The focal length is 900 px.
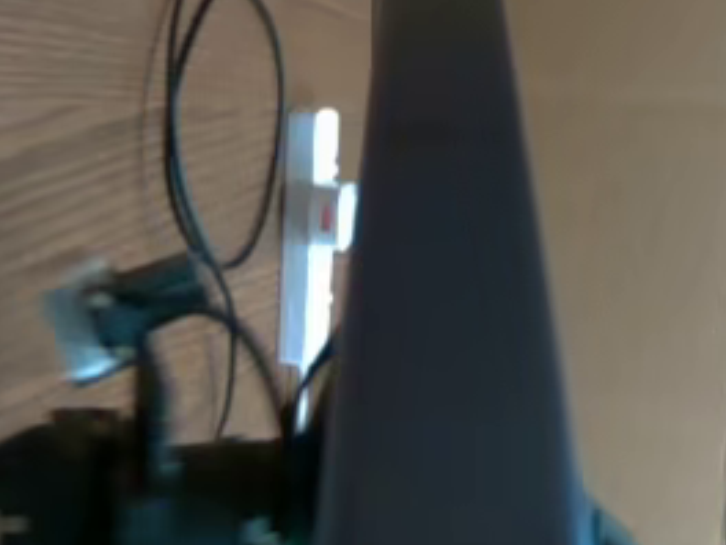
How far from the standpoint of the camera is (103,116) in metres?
0.45

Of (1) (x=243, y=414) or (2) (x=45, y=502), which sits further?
(1) (x=243, y=414)

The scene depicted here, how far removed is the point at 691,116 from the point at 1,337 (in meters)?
0.82

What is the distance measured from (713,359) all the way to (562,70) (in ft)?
1.27

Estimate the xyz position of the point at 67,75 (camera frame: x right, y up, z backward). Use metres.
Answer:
(-0.134, 0.091, -0.419)

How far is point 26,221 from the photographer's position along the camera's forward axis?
1.331ft

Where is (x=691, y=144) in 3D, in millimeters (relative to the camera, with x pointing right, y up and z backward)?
(382, 148, -999)

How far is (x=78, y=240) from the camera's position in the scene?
17.61 inches

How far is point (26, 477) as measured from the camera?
304mm

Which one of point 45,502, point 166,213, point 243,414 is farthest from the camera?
point 243,414

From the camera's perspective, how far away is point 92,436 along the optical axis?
0.32 metres

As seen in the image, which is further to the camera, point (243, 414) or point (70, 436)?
point (243, 414)

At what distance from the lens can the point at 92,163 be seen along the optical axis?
44.9cm

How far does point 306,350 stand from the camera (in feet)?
2.44

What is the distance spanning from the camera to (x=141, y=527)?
29.4cm

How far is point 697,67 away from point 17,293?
0.82m

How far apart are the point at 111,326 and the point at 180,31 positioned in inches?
10.45

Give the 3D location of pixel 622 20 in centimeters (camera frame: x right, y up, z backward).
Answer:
(30.2, 29.2, -99.6)

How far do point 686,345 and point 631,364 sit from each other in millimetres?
69

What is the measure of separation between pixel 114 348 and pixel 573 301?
0.83 metres

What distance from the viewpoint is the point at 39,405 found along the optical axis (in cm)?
43.4

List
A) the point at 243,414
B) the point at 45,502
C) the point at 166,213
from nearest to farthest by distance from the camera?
the point at 45,502
the point at 166,213
the point at 243,414
